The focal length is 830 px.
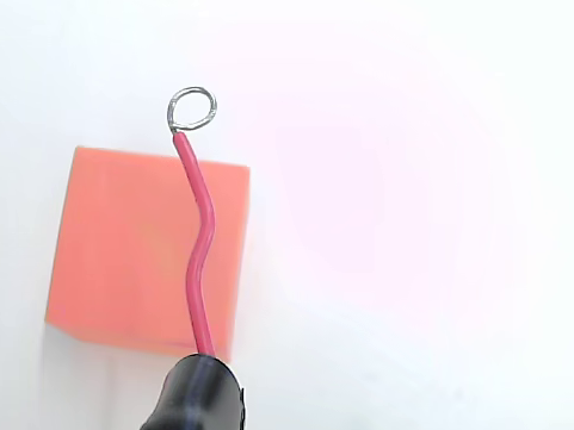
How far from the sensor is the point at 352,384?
0.864 ft

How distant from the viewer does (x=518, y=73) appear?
0.299m

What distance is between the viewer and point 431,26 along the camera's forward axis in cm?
30.1

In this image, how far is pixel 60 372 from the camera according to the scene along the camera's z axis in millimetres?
258

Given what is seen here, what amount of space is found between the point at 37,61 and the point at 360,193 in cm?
12.8

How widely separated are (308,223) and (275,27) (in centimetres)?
7.5

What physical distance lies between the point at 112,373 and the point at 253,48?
0.411ft

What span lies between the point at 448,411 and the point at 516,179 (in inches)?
3.43

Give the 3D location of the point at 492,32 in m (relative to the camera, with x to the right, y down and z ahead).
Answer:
(0.079, -0.070, 0.302)

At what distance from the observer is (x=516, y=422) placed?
0.865 ft

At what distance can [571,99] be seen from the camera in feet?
0.976

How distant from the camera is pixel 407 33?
0.980 feet

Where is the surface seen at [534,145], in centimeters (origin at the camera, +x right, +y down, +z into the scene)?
(9.1, -2.5, 29.1)

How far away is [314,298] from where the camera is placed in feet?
0.887
